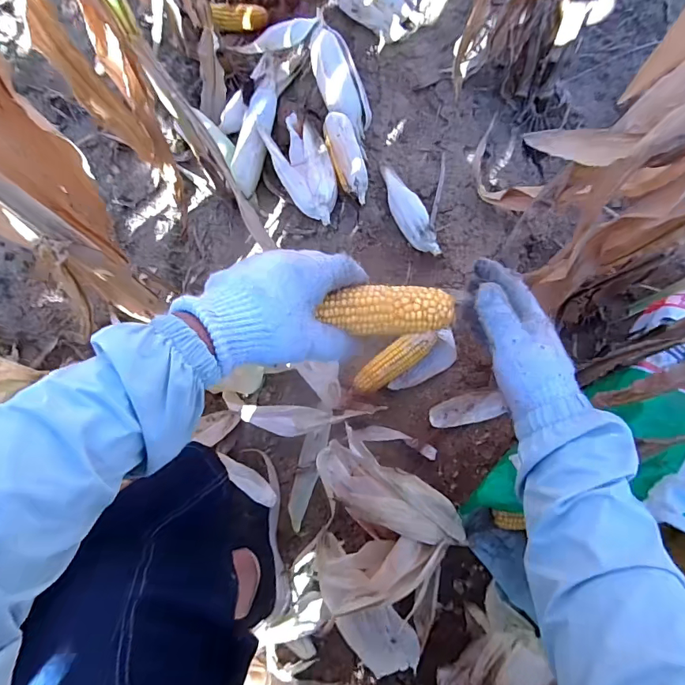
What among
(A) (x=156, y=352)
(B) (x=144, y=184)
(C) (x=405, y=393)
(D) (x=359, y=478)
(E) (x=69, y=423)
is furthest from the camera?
(B) (x=144, y=184)

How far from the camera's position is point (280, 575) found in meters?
0.665

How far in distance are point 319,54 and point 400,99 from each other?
188 mm

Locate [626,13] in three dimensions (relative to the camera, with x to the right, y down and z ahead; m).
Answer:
(0.635, -0.732, 0.955)

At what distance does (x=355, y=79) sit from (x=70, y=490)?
0.894 metres

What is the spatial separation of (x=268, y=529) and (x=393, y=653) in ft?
0.826

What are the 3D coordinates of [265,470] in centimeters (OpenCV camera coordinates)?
(-12.6, 21.6, 75.1)

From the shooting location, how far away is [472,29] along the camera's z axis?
0.736 metres

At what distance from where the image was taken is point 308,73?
0.931 metres

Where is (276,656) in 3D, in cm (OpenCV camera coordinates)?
(-9.1, 43.8, 62.1)

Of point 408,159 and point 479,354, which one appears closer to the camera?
point 479,354

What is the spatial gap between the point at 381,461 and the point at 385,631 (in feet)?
0.787

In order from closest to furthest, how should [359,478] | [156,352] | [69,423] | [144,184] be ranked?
1. [69,423]
2. [156,352]
3. [359,478]
4. [144,184]

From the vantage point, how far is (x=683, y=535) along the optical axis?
1.345ft

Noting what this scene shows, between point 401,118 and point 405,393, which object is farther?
point 401,118

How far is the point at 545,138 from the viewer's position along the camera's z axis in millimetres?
456

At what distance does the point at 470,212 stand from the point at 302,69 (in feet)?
1.516

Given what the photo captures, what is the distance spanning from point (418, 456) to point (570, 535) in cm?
41.8

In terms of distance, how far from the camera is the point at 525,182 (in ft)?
2.930

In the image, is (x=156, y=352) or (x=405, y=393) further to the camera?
(x=405, y=393)

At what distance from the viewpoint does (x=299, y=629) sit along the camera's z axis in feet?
2.080

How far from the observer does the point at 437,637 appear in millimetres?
654

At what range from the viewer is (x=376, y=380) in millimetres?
746
